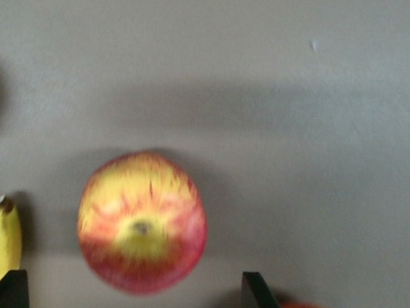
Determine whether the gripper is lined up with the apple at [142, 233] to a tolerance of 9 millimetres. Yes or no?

No

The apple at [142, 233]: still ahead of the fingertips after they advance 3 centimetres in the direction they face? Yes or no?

No

